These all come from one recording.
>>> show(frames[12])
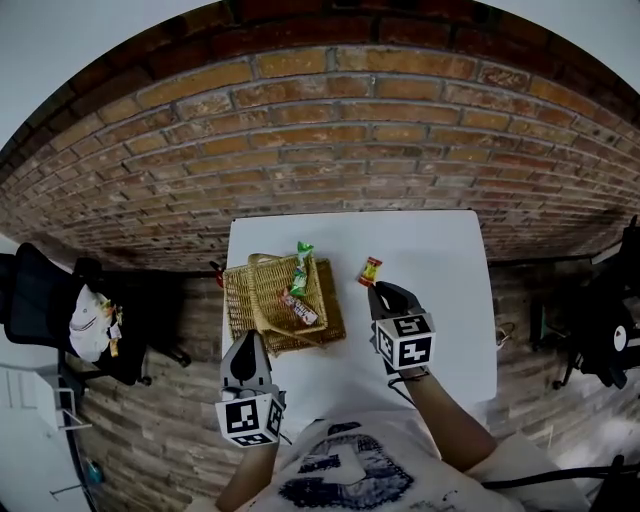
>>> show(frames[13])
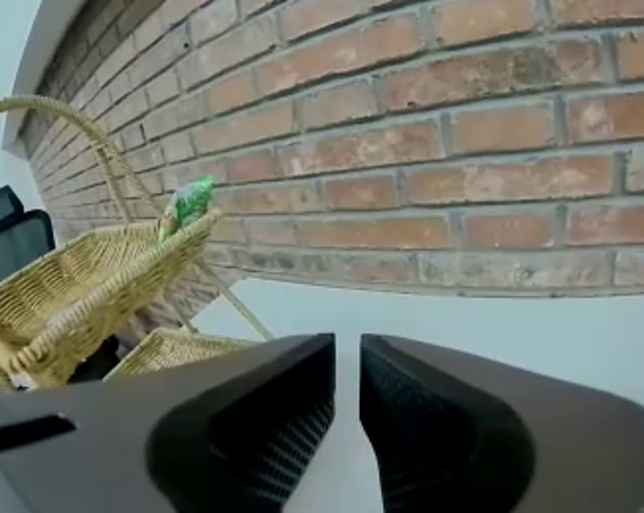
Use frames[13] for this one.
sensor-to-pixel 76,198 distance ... 103.9 cm
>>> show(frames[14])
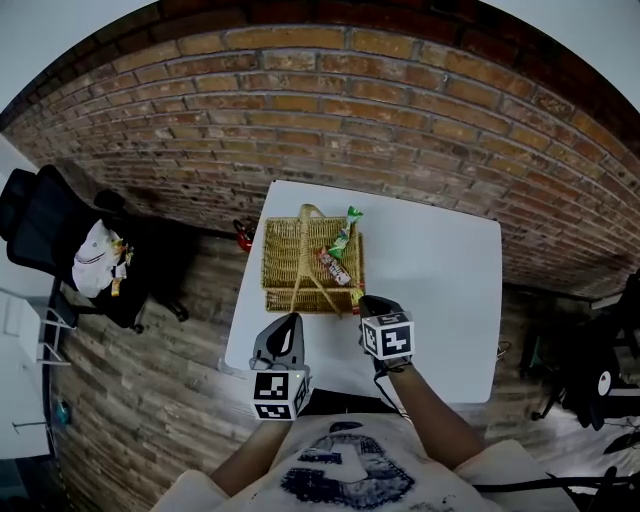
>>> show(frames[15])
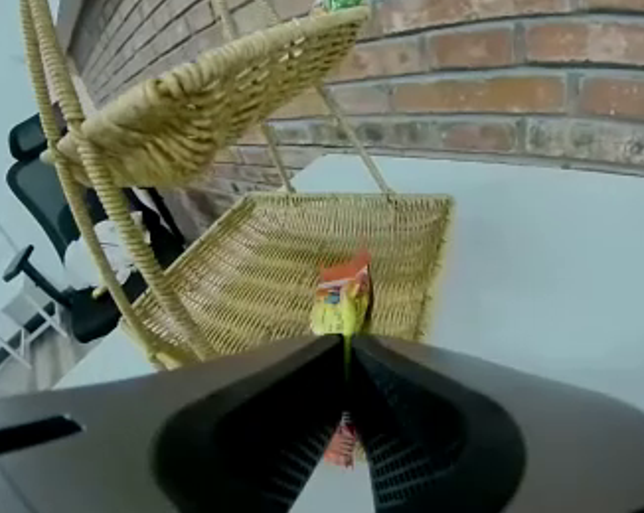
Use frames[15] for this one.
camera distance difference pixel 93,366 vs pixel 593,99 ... 9.5 cm
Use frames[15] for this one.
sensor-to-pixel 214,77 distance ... 6.9 cm
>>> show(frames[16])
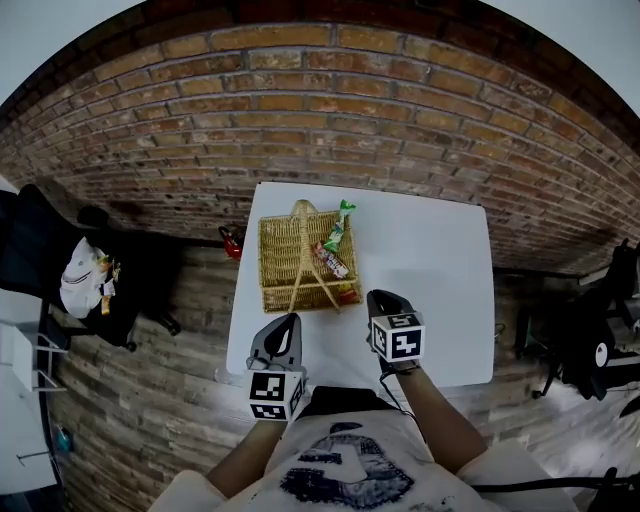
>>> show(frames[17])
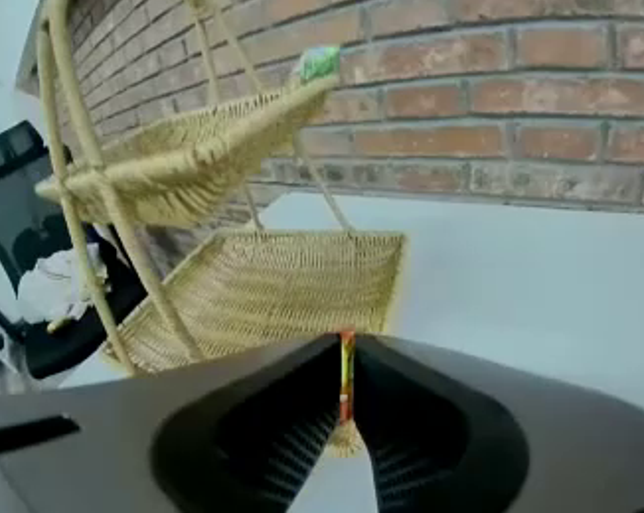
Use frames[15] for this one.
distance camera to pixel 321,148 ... 55.0 cm
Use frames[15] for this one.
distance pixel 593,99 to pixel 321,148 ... 45.0 cm
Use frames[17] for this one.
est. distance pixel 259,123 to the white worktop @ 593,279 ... 35.0 cm
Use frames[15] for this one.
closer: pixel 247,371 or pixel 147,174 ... pixel 247,371
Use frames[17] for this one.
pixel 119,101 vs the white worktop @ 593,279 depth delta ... 52.7 cm
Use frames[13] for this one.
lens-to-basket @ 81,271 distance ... 26.2 cm
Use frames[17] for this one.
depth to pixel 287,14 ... 36.5 cm
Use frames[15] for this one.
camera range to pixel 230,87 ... 8.0 cm
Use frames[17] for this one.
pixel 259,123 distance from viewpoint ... 11.9 cm
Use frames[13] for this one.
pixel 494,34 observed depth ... 20.9 cm
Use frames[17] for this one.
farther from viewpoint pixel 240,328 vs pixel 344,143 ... pixel 344,143
